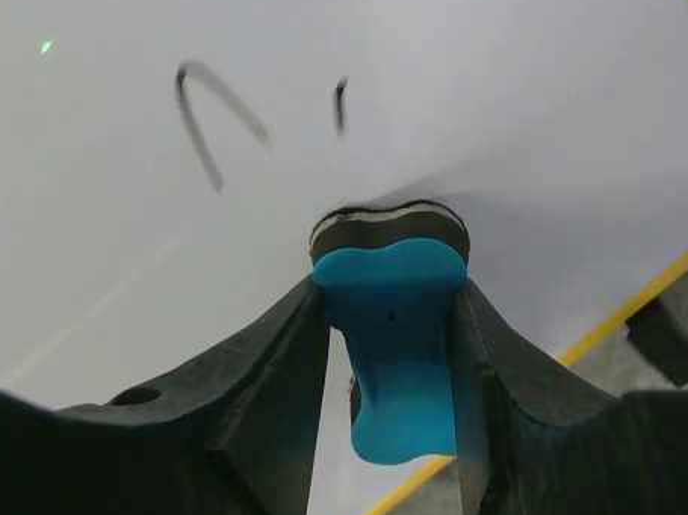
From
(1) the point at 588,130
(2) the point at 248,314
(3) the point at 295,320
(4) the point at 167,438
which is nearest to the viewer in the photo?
(4) the point at 167,438

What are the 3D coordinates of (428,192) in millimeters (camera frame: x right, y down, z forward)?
(21, -16, 145)

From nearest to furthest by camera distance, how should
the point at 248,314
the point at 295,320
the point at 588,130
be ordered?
the point at 295,320
the point at 588,130
the point at 248,314

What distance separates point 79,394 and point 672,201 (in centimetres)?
17.1

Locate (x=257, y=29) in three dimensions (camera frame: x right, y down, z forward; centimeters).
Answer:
(-1.8, -4.7, 12.1)

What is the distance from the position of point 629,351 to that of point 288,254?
0.426 feet

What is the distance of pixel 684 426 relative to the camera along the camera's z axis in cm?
3.1

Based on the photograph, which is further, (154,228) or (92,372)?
(92,372)

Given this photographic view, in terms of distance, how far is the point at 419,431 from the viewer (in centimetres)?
15.5

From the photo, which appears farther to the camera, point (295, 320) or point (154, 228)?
point (154, 228)

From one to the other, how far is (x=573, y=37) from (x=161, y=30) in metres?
0.089

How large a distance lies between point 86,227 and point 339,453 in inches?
4.09

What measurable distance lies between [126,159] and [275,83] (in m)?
0.038

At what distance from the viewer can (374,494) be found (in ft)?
0.686

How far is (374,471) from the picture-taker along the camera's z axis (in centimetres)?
20.2

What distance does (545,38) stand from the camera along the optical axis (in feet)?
0.416

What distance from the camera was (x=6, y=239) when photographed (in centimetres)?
14.5

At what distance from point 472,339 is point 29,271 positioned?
109 millimetres

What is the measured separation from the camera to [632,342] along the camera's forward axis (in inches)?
6.97

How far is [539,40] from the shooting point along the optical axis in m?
0.127

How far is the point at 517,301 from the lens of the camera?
0.167 m

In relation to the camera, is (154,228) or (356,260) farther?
(154,228)

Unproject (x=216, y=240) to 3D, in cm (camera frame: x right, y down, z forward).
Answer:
(-3.1, -0.4, 15.0)
